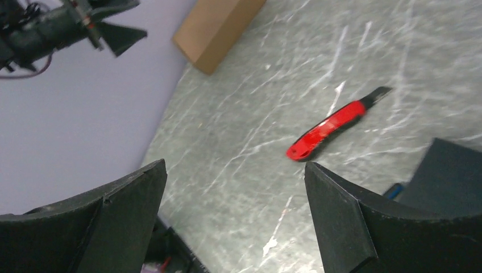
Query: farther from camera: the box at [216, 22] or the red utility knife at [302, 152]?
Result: The box is the farther one.
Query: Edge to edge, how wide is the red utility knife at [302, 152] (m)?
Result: Looks like 0.033 m.
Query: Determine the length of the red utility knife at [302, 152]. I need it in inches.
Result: Probably 7.1 in.
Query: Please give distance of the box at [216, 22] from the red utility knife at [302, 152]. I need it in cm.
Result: 39.9 cm or so.
